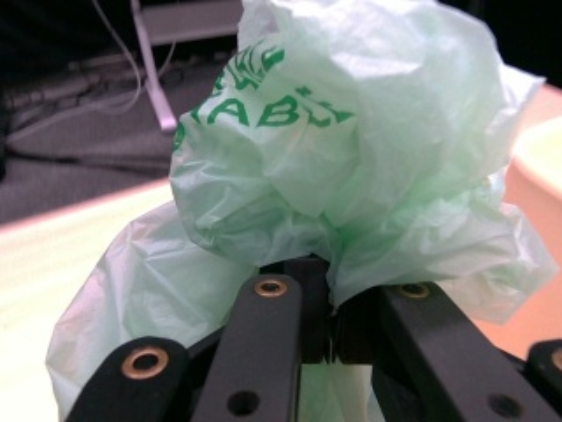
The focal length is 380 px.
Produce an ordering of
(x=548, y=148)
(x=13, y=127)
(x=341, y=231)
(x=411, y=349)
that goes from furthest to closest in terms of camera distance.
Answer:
(x=13, y=127), (x=548, y=148), (x=341, y=231), (x=411, y=349)

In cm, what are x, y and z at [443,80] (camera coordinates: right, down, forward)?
(2.9, -2.3, 6.7)

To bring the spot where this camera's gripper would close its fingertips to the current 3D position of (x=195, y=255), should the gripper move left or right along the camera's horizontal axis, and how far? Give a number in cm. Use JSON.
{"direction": "left", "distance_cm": 3.3}

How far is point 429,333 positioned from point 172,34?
1.942 meters

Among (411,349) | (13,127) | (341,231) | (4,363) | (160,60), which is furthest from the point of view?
(160,60)

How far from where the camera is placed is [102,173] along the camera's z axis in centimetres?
142.9

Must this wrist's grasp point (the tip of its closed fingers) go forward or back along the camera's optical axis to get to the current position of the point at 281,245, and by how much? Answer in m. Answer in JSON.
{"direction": "back", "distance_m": 0.027}

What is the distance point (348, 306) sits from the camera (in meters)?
0.082

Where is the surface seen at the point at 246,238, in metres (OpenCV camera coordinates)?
(-0.008, 0.006, 0.088)

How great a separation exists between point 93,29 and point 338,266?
212.0 centimetres

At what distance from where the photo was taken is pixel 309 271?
8.3cm

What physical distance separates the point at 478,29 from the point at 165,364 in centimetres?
7.9

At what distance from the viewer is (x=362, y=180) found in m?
0.074

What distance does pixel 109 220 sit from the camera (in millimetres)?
361

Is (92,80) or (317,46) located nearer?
(317,46)

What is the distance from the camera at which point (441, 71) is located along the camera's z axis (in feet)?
0.219

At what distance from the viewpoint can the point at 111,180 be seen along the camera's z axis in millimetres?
1402

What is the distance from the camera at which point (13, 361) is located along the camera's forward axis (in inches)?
10.24

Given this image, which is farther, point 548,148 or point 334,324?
point 548,148

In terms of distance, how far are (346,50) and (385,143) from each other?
0.018 m

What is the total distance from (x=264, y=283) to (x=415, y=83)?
4.7 centimetres

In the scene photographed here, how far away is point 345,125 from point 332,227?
0.073 ft

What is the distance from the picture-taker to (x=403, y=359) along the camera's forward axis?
0.064 meters

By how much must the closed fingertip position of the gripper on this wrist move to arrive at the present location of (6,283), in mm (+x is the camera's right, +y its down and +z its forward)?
(-232, 51, 194)

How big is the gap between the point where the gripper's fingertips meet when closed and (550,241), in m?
0.128

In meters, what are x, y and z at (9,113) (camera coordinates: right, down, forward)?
(-1.218, -0.438, 1.722)

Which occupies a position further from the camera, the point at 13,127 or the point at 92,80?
the point at 92,80
